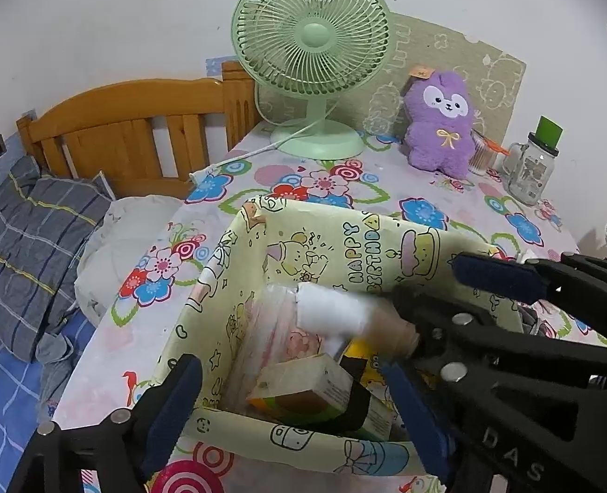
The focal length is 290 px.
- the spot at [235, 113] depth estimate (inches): 22.5
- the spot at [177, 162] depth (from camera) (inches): 27.4
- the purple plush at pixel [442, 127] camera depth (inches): 17.2
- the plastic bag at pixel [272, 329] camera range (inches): 8.5
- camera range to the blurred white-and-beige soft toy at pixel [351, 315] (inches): 7.9
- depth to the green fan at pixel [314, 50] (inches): 12.2
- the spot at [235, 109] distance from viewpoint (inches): 22.3
